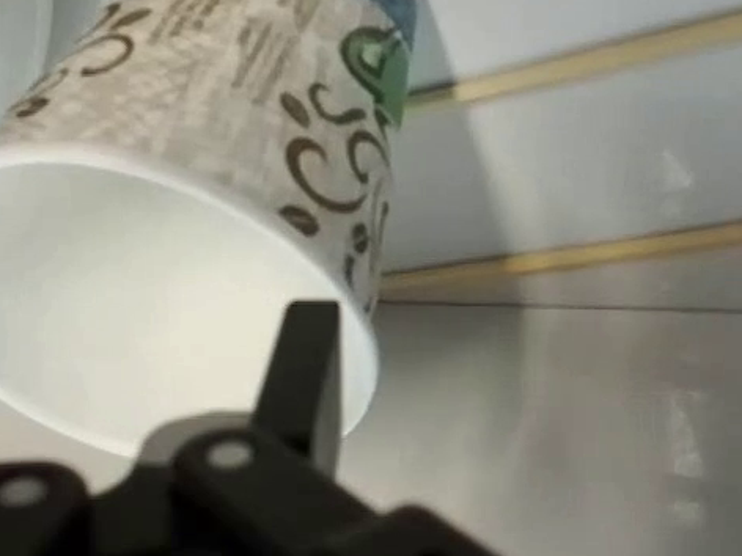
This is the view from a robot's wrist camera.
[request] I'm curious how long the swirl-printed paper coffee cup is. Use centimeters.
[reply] 11.8 cm
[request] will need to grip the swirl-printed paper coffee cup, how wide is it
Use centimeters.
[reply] 7.6 cm
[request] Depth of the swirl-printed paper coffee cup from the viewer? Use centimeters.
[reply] 23.6 cm
